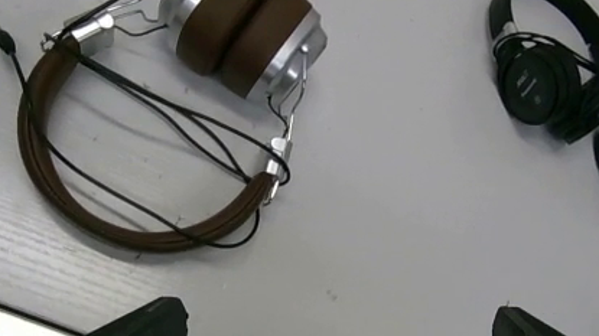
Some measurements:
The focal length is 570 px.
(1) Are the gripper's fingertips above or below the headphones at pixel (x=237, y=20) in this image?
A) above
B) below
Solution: B
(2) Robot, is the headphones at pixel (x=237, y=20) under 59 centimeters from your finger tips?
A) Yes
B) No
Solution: A
